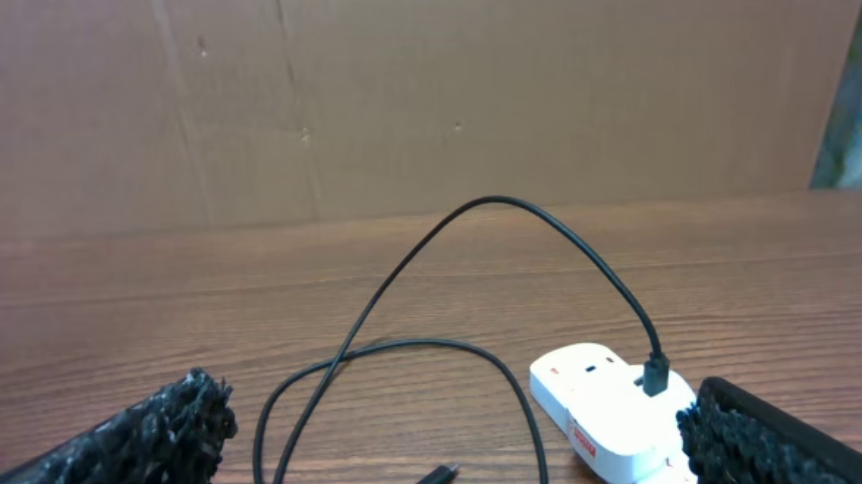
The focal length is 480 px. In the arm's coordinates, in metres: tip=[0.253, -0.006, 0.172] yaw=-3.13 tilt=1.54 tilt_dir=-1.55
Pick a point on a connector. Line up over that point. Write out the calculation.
Connector: pixel (656, 365)
Going straight down, the gripper lands: below the picture
Error right in the picture ≈ 0.094 m
Error up in the picture ≈ 0.127 m
Picture right, in the arm's axes = (cos(yaw), sin(yaw)) = (cos(-3.13), sin(-3.13)) = (-1.000, -0.012)
Picture up, in the arm's axes = (-sin(yaw), cos(yaw)) = (0.012, -1.000)
Move = error right × picture right + error up × picture up = 0.094 × (-1.000, -0.012) + 0.127 × (0.012, -1.000) = (-0.092, -0.128) m
Goal = tip + move = (0.253, -0.006) + (-0.092, -0.128) = (0.161, -0.134) m
Length of the move = √((-0.092)² + (-0.128)²) = 0.158 m
Lined up to begin with (within 0.02 m)? 0.158 ≥ 0.02, so no
